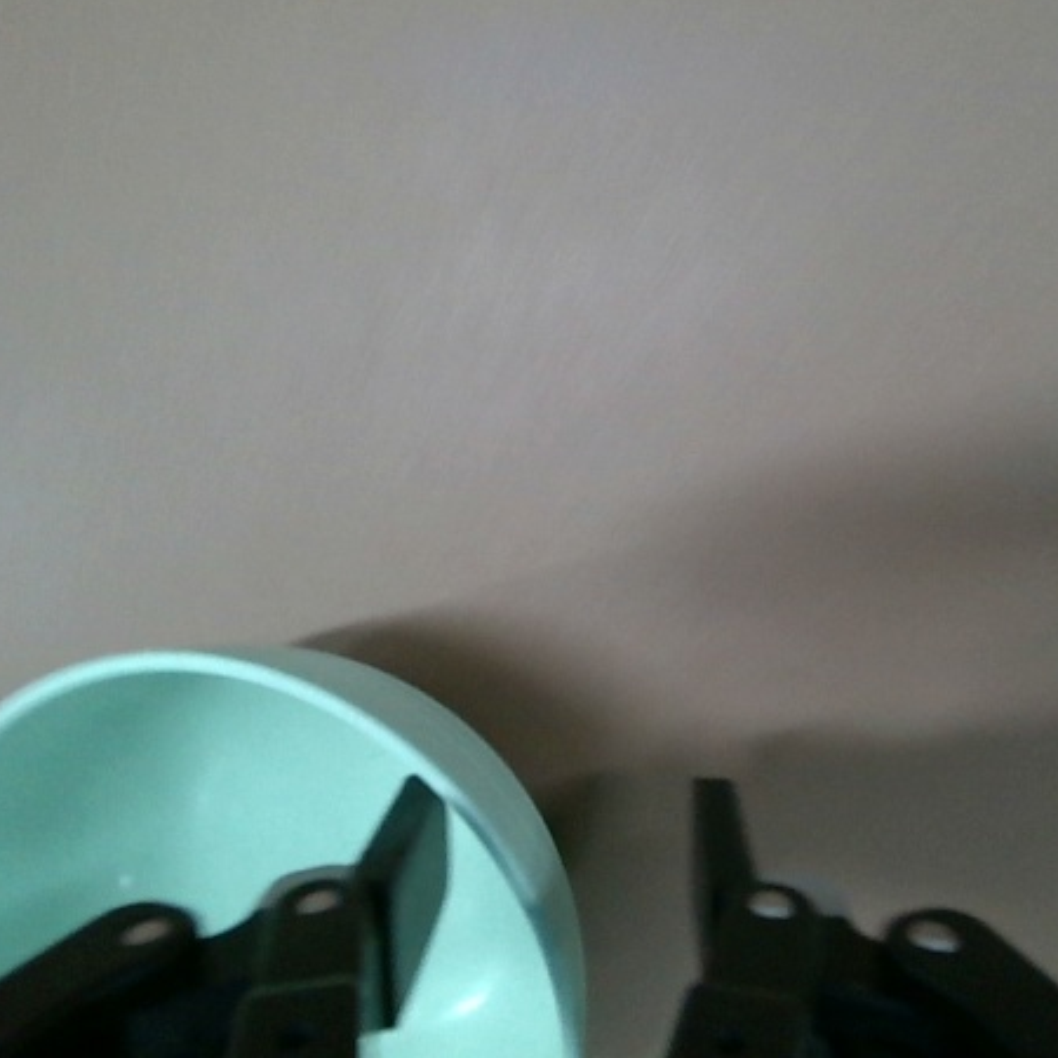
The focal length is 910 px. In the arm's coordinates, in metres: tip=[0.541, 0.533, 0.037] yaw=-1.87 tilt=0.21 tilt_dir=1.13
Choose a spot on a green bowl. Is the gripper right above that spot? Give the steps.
Green bowl: at (182, 777)
Going straight down, the gripper lands at: (573, 828)
Offset right in the image ≈ -0.090 m
Offset up in the image ≈ -0.003 m
Image right, in the arm's axes = (cos(yaw), sin(yaw)) = (cos(-1.87), sin(-1.87)) = (-0.295, -0.956)
Image up, in the arm's axes = (-sin(yaw), cos(yaw)) = (0.956, -0.295)
Move = offset right × image right + offset up × image up = -0.090 × (-0.295, -0.956) + (-0.003) × (0.956, -0.295) = (0.024, 0.087) m
Target = tip + move = (0.541, 0.533) + (0.024, 0.087) = (0.565, 0.620) m
Distance to move = √(0.024² + 0.087²) = 0.090 m
Lined up (within 0.02 m)? 0.090 ≥ 0.02, so no
